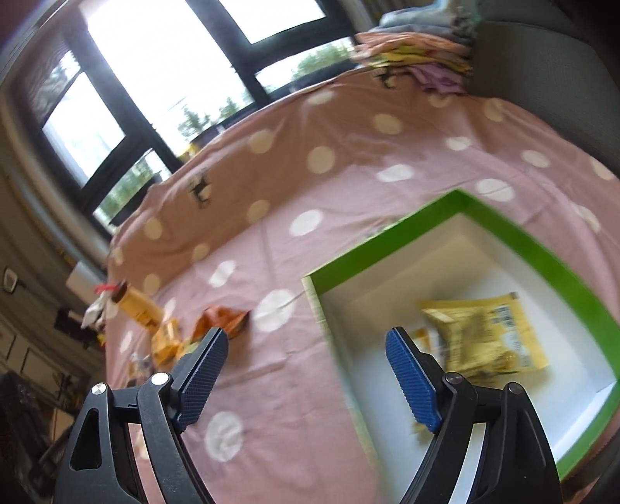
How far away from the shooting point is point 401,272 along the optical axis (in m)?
0.268

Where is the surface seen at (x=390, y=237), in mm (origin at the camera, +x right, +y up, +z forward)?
(85, 28, 236)

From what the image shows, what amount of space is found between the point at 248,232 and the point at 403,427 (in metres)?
0.489

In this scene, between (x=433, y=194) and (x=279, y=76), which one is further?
(x=279, y=76)

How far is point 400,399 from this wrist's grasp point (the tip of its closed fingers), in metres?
0.126

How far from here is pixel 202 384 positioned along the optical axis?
0.080m

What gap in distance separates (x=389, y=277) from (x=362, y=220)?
0.130 m

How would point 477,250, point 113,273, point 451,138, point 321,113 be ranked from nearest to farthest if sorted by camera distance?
point 477,250 < point 451,138 < point 321,113 < point 113,273

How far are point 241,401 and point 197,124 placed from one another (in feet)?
4.356

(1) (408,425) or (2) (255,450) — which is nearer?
(1) (408,425)

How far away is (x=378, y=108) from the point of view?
482 millimetres

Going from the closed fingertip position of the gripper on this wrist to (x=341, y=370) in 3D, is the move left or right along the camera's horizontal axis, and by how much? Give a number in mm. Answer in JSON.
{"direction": "right", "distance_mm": 23}

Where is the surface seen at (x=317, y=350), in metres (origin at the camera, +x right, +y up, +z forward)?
(0.010, -0.096, 0.259)

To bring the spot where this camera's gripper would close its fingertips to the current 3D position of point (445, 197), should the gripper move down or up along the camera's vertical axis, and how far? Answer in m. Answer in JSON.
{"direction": "up", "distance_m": 0.110}

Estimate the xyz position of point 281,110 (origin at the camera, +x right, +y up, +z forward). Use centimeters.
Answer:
(-7.1, 40.5, 52.8)

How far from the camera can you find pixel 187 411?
0.063 metres

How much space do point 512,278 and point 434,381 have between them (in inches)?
8.36

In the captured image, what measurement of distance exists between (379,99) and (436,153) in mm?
217

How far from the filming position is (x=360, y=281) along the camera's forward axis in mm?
261

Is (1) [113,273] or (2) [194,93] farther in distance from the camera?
(2) [194,93]

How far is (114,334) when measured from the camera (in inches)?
21.17

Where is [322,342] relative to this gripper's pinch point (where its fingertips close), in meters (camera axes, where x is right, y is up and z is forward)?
(0.015, -0.052, 0.134)

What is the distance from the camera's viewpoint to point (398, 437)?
0.154m

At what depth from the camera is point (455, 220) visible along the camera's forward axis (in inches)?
9.60

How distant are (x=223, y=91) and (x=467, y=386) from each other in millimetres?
1412

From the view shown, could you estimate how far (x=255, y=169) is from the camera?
555 mm

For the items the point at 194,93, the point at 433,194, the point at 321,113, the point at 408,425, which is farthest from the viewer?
the point at 194,93
